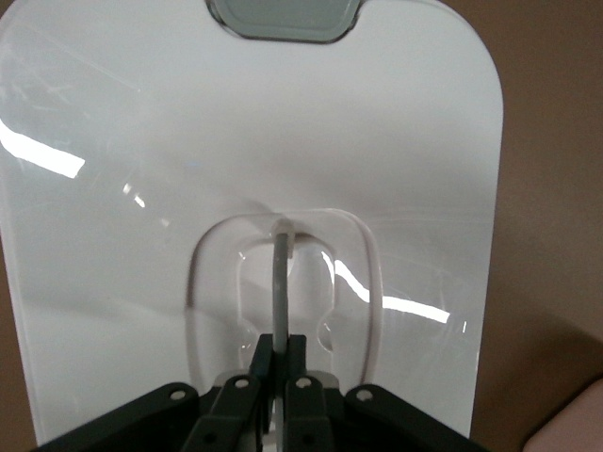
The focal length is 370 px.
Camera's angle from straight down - 18 deg
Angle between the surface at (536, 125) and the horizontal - 0 deg
